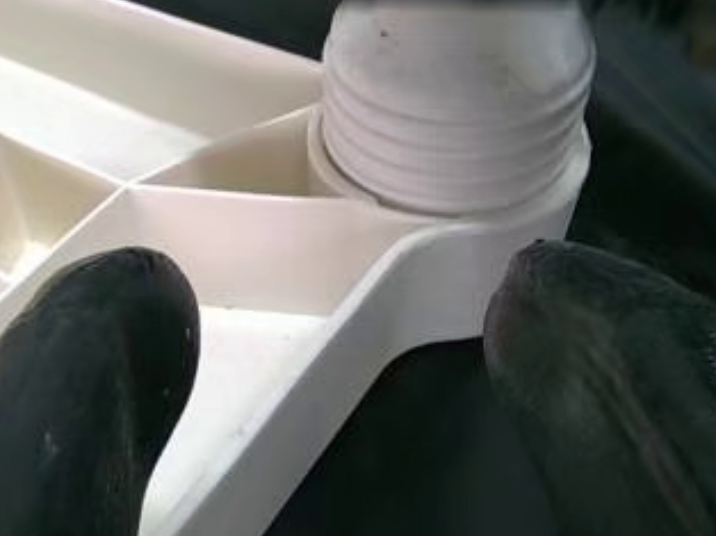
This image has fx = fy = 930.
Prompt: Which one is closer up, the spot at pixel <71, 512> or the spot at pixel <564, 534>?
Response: The spot at pixel <71, 512>.

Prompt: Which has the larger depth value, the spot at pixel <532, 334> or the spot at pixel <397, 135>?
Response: The spot at pixel <397, 135>.

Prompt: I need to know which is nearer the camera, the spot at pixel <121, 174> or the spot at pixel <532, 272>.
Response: The spot at pixel <532, 272>.

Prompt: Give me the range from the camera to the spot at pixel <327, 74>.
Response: 16.5 cm.

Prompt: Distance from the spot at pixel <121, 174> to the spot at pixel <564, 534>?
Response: 13.4 cm.

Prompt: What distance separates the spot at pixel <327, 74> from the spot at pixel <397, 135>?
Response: 1.9 cm.

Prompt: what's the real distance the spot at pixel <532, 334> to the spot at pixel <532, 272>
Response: 0.8 cm.

